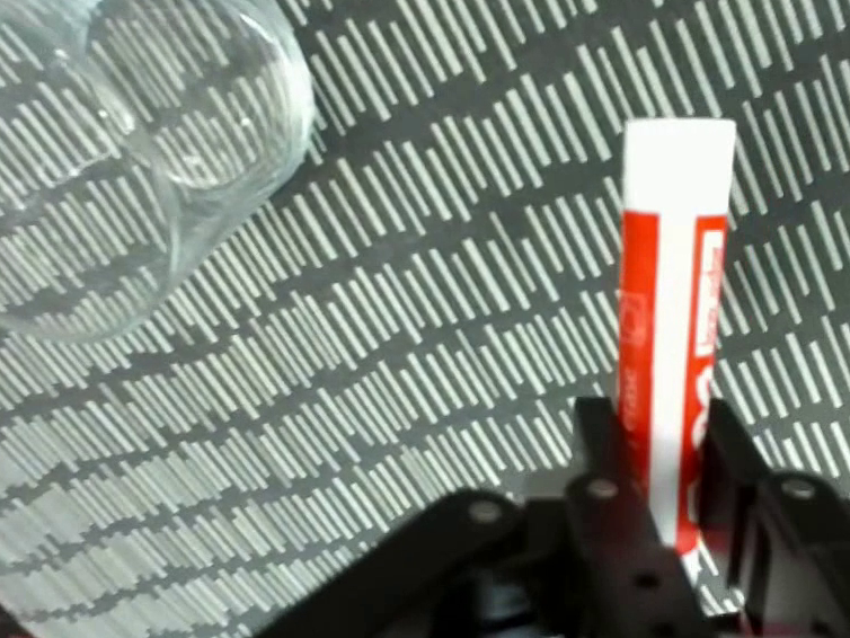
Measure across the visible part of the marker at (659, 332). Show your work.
Real span: about 1.7 cm
Endpoints: (619, 329), (716, 338)
Span in the image = sqrt((716 - 619)^2 + (338 - 329)^2) = 97 px
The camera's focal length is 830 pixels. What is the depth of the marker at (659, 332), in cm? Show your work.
Depth = focal length * real span / span in the image = 830 * 1.7 / 97 = 14.5 cm
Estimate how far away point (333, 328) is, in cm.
29.1
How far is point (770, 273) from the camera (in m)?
0.248
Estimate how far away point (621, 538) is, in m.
0.112
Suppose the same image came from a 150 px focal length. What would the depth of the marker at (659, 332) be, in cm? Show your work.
Depth = focal length * real span / span in the image = 150 * 1.7 / 97 = 2.6 cm
